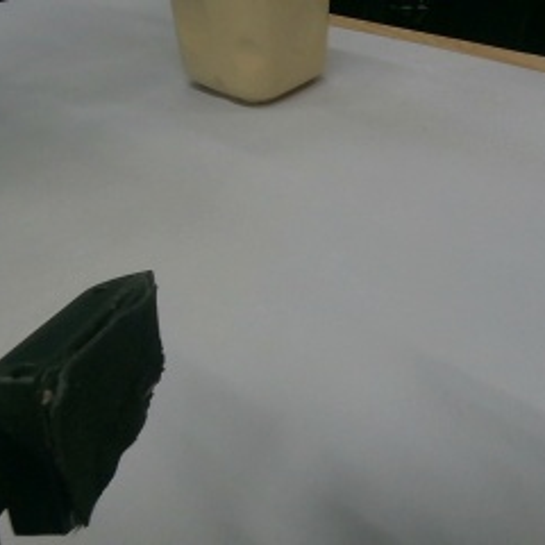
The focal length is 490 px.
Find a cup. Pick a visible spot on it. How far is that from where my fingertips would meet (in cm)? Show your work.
Where the fingertips would meet: at (353, 309), depth ≈ 11.2 cm
Cup: at (250, 44), depth ≈ 29.3 cm
Forward = object depth − fingertip depth = 29.3 − 11.2 = 18.1 cm
Right of the fingertips ≈ -4.6 cm
Down from the fingertips ≈ -14.5 cm
Total distance = √(forward² + right² + down²) = √(18.1² + (-4.6)² + (-14.5)²) = 23.6 cm
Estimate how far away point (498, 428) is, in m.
0.153
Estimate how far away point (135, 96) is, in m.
0.334
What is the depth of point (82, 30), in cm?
43.8
